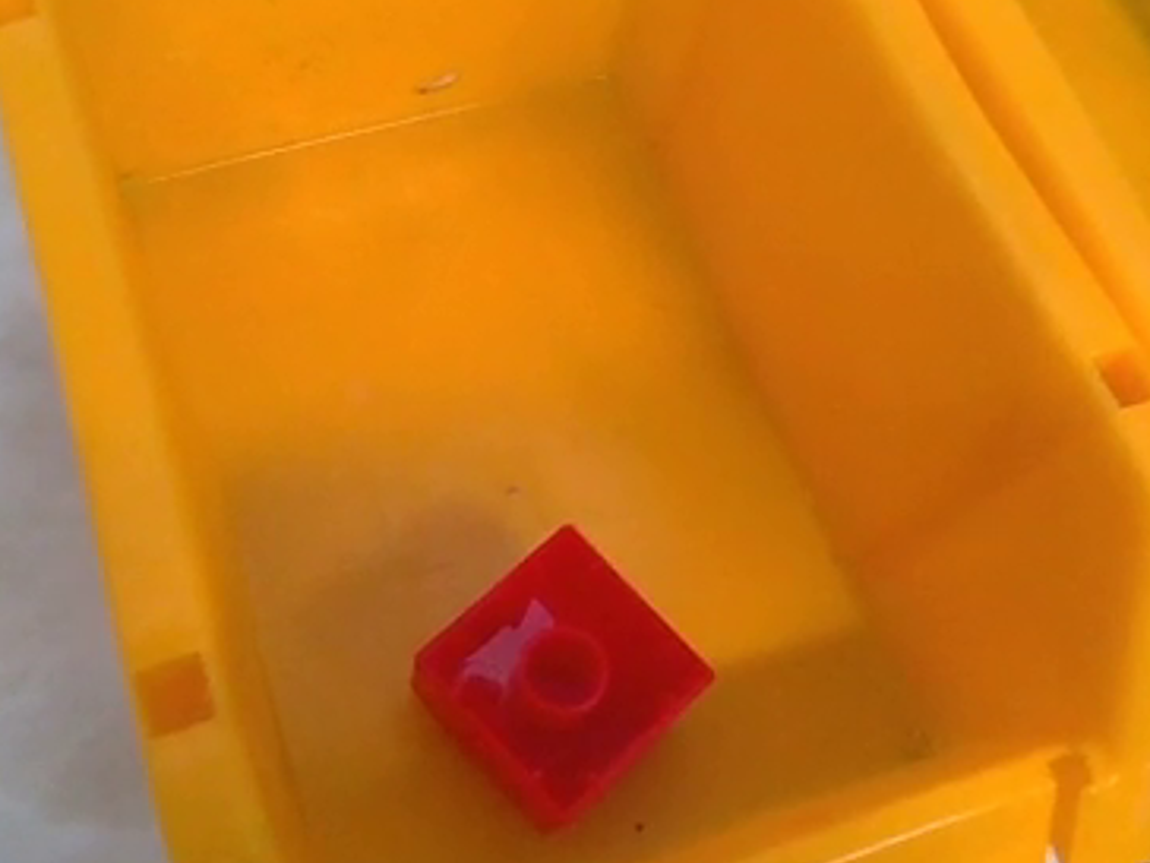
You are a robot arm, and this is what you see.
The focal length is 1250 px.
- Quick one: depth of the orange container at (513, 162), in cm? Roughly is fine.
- 24 cm
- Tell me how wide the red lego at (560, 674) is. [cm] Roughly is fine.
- 3 cm
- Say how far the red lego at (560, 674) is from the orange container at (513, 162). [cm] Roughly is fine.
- 11 cm
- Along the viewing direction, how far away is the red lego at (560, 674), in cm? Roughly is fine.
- 18 cm
